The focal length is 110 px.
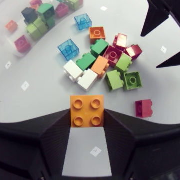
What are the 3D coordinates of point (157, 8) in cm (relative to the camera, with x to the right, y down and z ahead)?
(11.8, -13.7, 13.1)

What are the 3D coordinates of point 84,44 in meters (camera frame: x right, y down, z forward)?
(-0.012, -0.098, 0.232)

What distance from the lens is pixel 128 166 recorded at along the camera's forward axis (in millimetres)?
45

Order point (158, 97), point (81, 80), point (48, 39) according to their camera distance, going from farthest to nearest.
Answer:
point (48, 39)
point (158, 97)
point (81, 80)

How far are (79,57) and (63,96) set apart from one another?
0.09 meters

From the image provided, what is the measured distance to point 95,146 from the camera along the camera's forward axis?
19.8cm

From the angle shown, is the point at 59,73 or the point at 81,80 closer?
the point at 81,80

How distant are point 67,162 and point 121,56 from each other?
23.7cm

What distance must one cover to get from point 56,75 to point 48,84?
2.5cm

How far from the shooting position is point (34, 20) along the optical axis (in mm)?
170

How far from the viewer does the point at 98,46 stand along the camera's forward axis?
197 mm

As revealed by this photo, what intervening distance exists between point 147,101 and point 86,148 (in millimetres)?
143

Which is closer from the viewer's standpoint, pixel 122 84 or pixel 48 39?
pixel 122 84

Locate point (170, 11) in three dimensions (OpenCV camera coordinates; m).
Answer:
(0.137, -0.127, 0.119)

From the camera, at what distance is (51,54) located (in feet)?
0.75

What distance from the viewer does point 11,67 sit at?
8.85 inches

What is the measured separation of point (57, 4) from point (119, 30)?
0.509ft

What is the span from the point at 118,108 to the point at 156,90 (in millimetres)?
95

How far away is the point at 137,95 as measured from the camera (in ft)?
0.70

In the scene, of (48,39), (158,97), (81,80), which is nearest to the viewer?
(81,80)

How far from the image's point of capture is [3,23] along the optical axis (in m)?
0.12

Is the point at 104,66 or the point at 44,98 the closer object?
the point at 104,66

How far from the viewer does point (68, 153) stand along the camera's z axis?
196 millimetres
